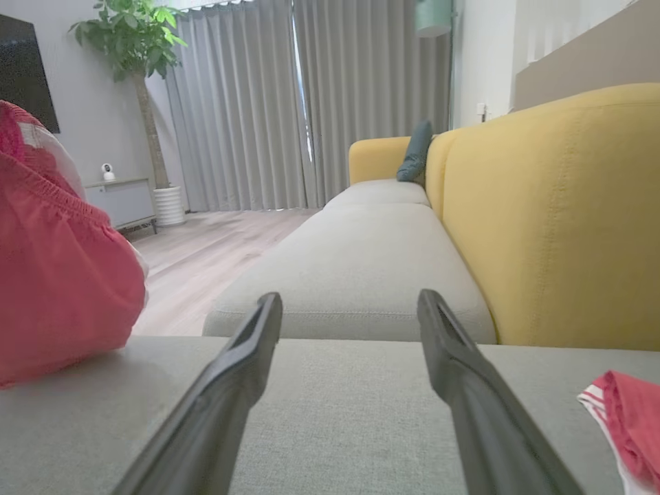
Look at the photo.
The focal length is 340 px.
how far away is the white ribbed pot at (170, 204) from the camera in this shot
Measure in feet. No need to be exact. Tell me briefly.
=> About 11 feet.
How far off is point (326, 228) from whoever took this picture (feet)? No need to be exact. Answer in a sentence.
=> I'd estimate 4 feet.
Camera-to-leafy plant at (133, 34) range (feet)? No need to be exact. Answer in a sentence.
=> The camera is 10 feet from the leafy plant at (133, 34).
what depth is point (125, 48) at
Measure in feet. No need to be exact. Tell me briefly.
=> Roughly 10 feet from the viewpoint.
